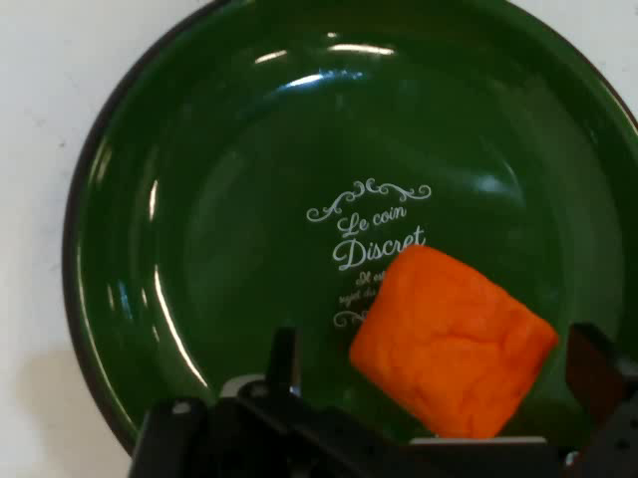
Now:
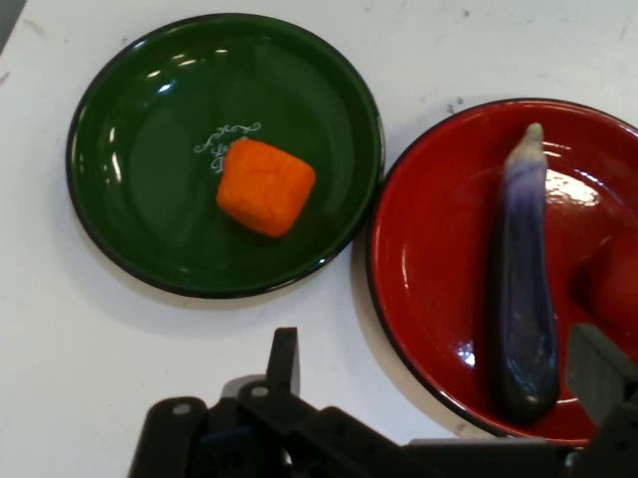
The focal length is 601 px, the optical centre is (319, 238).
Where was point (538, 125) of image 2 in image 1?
out of view
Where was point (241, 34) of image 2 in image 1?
[434, 17]
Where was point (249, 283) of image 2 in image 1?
out of view
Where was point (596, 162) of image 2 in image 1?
out of view
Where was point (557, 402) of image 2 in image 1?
out of view
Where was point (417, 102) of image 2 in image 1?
out of view
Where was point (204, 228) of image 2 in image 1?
[304, 378]
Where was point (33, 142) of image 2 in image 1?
[17, 142]
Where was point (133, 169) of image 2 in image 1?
[191, 234]
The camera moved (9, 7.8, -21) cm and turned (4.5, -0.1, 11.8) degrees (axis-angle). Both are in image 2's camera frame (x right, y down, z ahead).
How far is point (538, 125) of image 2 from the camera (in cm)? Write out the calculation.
In image 1: out of view, so can't triangulate
Depth ≈ 42.9 cm
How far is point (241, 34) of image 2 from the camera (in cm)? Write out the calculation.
In image 1: (434, 17)
Lens distortion: small
Without the rotation = (434, 17) rotated by (-4.5, 0.1, -11.8) degrees = (390, 51)
Parallax in x = 390 - 241 = 149 px
Pixels from centre = 390 - 319 = 71 px
Depth = (focal length * move right - pixels from centre * move ahead) / parallax = (601 * 9 - 71 * (-21)) / 149 = (5409 - (-1491)) / 149 = 6900 / 149 = 46.3 cm
